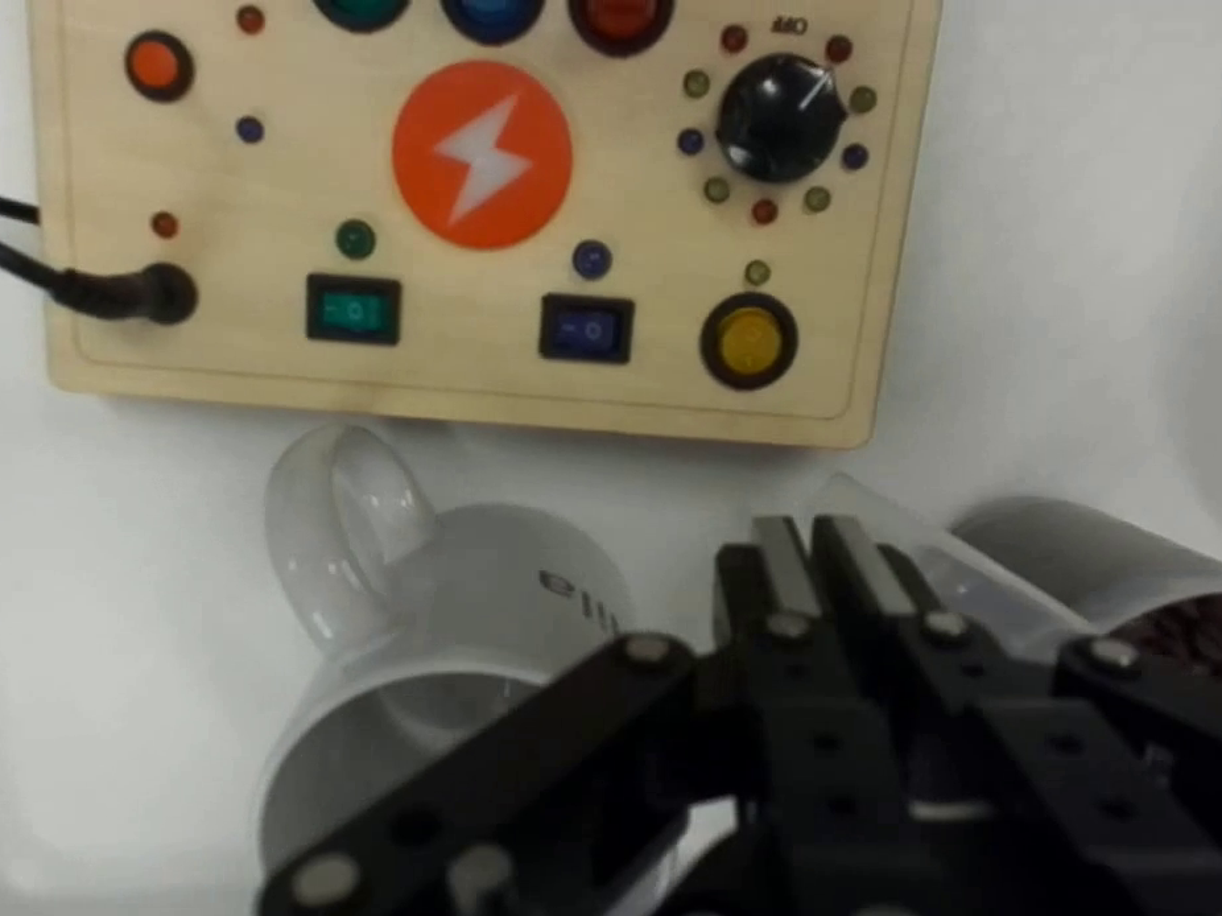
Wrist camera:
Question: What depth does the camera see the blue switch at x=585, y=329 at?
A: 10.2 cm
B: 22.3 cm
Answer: B

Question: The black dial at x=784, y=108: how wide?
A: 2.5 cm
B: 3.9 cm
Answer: A

